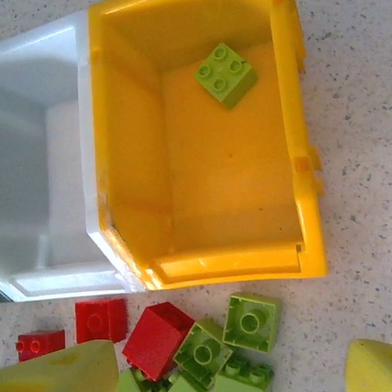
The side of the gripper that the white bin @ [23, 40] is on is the left.
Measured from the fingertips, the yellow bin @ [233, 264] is 13.4 cm away.
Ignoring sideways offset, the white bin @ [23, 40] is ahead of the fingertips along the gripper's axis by 20.6 cm.
